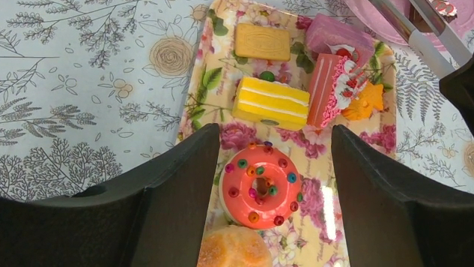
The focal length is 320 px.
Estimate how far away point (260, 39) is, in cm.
32.1
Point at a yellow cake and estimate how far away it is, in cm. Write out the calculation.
Position in the image: (271, 103)
Edges: (236, 95), (308, 112)
Span in the image = √((308 - 236)² + (112 - 95)²) = 74 px
Physical span ≈ 6.6 cm
Depth = focal length × physical span / span in the image = 320 × 6.6 / 74 = 28.5 cm
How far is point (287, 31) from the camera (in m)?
0.33
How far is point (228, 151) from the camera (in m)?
0.28
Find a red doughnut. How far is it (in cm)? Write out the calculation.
Position in the image: (260, 195)
Edges: (229, 217), (289, 160)
Span in the image = √((289 - 229)² + (217 - 160)²) = 83 px
Physical span ≈ 6.5 cm
Depth = focal length × physical span / span in the image = 320 × 6.5 / 83 = 25.1 cm
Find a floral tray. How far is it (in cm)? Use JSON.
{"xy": [306, 244], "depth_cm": 28.4}
